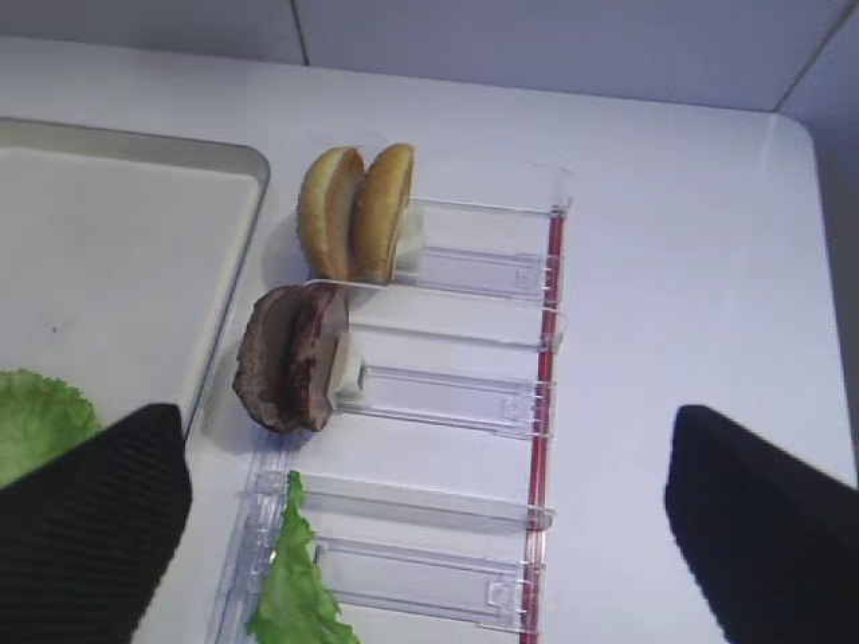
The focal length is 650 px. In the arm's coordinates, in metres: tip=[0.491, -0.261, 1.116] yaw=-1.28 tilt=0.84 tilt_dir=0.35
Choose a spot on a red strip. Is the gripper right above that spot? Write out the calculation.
Red strip: pixel (534, 546)
Spot straight below the gripper: (458, 570)
Offset right in the image ≈ 0.047 m
Offset up in the image ≈ 0.014 m
Image right, in the arm's axes = (cos(yaw), sin(yaw)) = (cos(-1.28), sin(-1.28)) = (0.287, -0.958)
Image up, in the arm's axes = (-sin(yaw), cos(yaw)) = (0.958, 0.287)
Move = offset right × image right + offset up × image up = 0.047 × (0.287, -0.958) + 0.014 × (0.958, 0.287) = (0.027, -0.041) m
New position = tip + move = (0.491, -0.261) + (0.027, -0.041) = (0.518, -0.302) m
Length of the move = √(0.027² + (-0.041)²) = 0.049 m
Lined up (within 0.02 m)? 0.049 ≥ 0.02, so no
